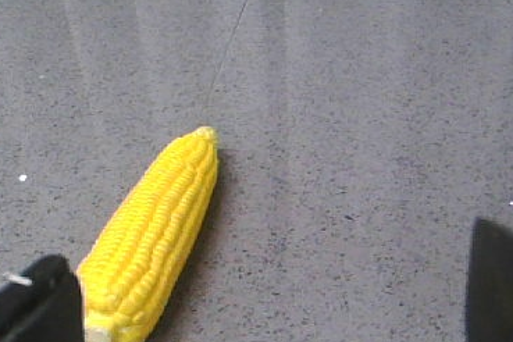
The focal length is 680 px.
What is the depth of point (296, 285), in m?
0.39
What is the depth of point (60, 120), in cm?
55.0
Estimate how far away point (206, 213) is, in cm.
44.9
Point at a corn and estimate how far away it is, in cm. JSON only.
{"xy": [128, 273], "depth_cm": 34.4}
